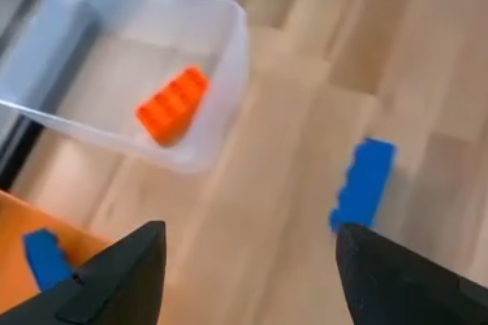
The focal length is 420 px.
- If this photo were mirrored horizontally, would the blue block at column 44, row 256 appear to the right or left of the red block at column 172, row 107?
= right
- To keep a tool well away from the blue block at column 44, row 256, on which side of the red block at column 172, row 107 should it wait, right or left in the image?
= right
